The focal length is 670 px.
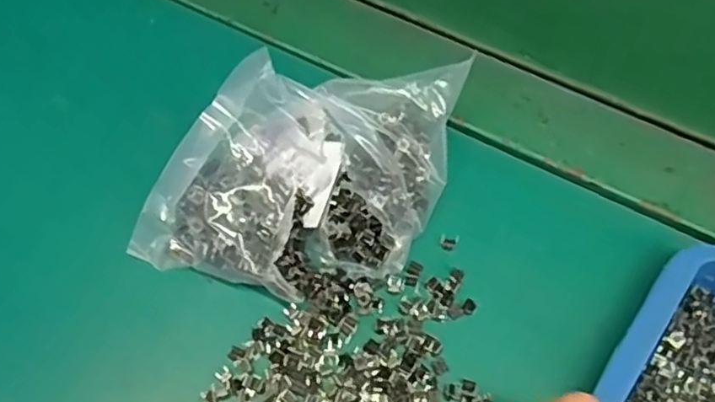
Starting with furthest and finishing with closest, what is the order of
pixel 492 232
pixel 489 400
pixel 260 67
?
pixel 492 232 > pixel 489 400 > pixel 260 67

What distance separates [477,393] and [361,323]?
0.062 meters

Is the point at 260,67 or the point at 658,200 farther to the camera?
the point at 658,200

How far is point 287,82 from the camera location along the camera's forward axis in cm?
29.8

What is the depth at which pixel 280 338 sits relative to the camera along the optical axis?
30.9 cm

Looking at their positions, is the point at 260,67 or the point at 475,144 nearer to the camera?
the point at 260,67

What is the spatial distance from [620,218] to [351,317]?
0.477ft

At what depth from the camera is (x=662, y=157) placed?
362mm

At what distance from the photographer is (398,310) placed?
32.0 cm

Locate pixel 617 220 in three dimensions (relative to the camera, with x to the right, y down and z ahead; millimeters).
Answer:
(130, 10, 345)

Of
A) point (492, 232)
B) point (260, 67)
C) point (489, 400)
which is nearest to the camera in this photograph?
point (260, 67)

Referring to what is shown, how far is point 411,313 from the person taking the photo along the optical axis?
1.048 feet

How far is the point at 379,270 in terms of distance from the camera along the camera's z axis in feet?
1.063

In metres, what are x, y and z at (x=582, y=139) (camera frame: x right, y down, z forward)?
(0.119, -0.032, 0.367)

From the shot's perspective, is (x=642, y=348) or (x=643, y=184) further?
(x=643, y=184)

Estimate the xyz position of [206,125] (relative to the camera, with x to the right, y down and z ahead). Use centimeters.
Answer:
(-6.7, -3.4, 30.0)

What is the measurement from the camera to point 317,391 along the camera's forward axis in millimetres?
300

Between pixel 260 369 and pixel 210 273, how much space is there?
2.04 inches

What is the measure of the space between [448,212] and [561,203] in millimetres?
58

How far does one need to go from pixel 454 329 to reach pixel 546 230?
0.071 meters

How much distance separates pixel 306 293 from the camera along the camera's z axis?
1.040 feet

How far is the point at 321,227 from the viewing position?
12.63 inches

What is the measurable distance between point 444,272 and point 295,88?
115mm
